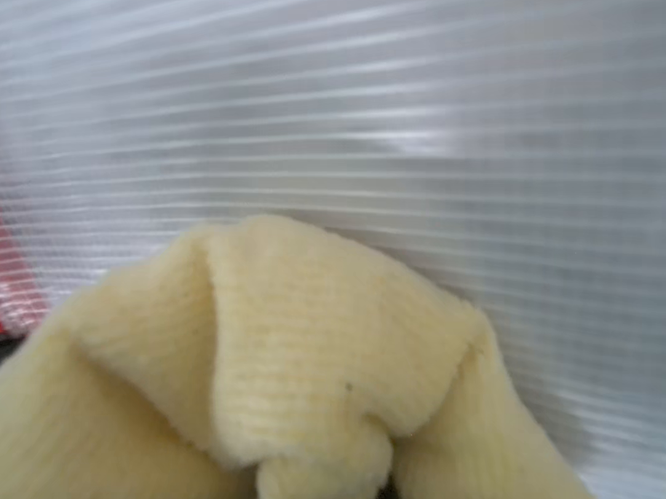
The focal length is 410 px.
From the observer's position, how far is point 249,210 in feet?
0.274

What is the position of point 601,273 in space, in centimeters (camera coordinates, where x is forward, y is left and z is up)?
(6.4, -4.0, -0.3)

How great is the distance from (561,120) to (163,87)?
6.6 cm

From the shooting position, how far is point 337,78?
0.062m

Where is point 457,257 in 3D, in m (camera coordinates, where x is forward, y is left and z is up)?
(0.072, -0.021, -0.001)

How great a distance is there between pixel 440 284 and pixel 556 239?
21mm

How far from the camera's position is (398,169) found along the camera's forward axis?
67mm

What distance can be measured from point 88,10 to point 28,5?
0.016m

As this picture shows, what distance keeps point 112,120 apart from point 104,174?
15mm

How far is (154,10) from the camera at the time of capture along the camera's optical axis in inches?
2.59

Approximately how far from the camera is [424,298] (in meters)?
0.069

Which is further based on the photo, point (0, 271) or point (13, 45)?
point (0, 271)

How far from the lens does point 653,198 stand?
0.181 feet

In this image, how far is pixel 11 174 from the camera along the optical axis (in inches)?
4.18

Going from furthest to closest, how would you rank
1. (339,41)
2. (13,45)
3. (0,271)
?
(0,271) > (13,45) > (339,41)

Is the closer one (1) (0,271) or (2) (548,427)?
(2) (548,427)

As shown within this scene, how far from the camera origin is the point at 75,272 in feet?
0.401

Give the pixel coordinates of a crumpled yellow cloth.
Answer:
[280, 386]
